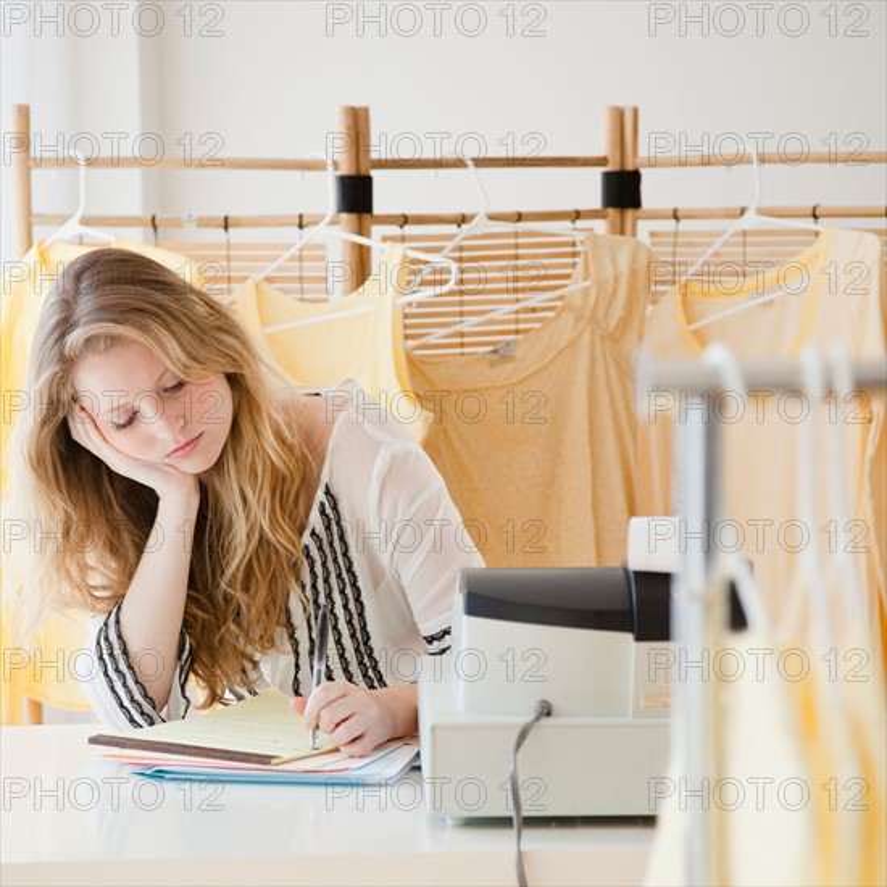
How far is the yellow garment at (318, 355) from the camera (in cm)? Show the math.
Opposite edges: (396, 244), (397, 421)
True size ≈ 26.1 cm
Size in the image = √((397 − 396)² + (421 − 244)²) = 177 px
Focal length ≈ 2650 px
Depth = focal length × true size / size in the image = 2650 × 26.1 / 177 = 390.8 cm
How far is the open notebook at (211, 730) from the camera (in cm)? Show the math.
Opposite edges: (91, 744), (330, 744)
True size ≈ 25.8 cm
Size in the image = 330 − 91 = 239 px
Depth = focal length × true size / size in the image = 2650 × 25.8 / 239 = 286.1 cm
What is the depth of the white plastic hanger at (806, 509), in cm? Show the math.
Opposite edges: (816, 350), (818, 660)
True size ≈ 19.6 cm
Size in the image = √((818 − 816)² + (660 − 350)²) = 310 px
Depth = focal length × true size / size in the image = 2650 × 19.6 / 310 = 167.5 cm
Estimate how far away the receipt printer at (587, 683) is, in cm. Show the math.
Opposite edges: (420, 693), (668, 693)
True size ≈ 25.0 cm
Size in the image = 668 − 420 = 248 px
Depth = focal length × true size / size in the image = 2650 × 25.0 / 248 = 267.1 cm
